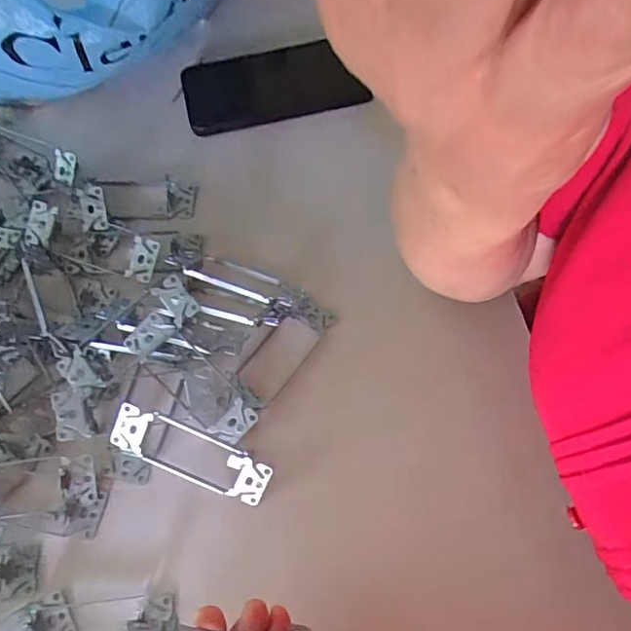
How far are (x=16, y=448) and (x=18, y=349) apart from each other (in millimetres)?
73

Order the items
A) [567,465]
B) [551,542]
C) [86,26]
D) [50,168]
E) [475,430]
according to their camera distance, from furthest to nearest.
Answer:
[50,168] → [86,26] → [475,430] → [551,542] → [567,465]

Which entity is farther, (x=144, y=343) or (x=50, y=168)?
(x=50, y=168)

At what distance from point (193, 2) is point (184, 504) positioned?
0.432m

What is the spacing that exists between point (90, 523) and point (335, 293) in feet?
0.788

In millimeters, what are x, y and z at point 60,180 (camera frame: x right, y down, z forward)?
(-218, -114, 502)

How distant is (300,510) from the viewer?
14.49 inches

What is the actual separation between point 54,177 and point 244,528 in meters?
0.347

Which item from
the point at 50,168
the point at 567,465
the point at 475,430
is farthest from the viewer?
the point at 50,168

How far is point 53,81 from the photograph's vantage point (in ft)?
1.636

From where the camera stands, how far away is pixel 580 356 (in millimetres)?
262

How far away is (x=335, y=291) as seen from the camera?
0.433 m

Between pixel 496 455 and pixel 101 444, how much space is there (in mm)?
276

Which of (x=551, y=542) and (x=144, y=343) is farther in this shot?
(x=144, y=343)

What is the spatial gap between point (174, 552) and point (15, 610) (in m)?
0.105

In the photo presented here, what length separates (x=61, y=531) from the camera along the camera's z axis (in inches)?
14.55

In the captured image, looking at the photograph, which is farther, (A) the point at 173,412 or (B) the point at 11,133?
(B) the point at 11,133

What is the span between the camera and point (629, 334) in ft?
0.779

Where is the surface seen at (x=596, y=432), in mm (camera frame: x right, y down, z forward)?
(137, 57, 260)

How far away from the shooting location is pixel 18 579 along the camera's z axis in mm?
356

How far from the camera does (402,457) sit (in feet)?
1.246

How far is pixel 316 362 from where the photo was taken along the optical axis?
1.377ft

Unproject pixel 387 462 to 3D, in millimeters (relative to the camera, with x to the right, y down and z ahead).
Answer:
(51, 103, 380)
